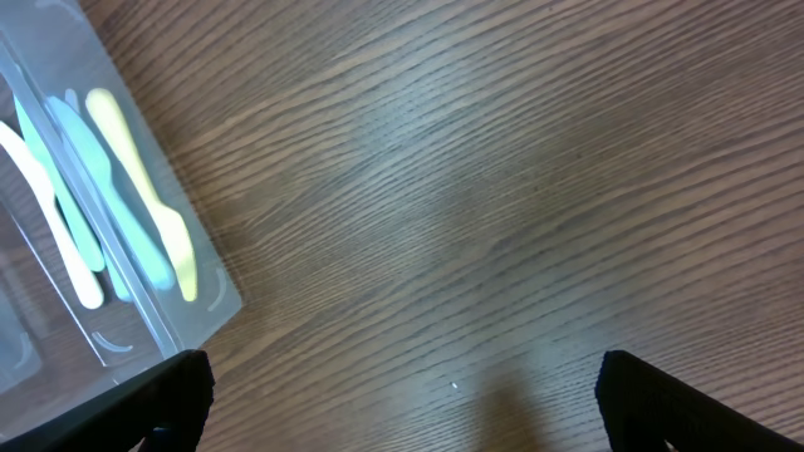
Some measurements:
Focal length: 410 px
Q1. Is 200 millimetres more than the distance from the fingertips to the yellow knife seen at [102, 104]?
A1. nope

Q2. The white plastic utensil seen at [84, 283], left of the hand or right of it? Use a full sentence.
A2. For alignment with the white plastic utensil seen at [84, 283], the direction of travel is left.

Q3. Along the approach vector, what's the offset from the TCP to the white plastic utensil seen at [84, 283]? Use a full sentence.
A3. Along the tool axis, the white plastic utensil seen at [84, 283] sits beyond the tool tip by 218 millimetres.

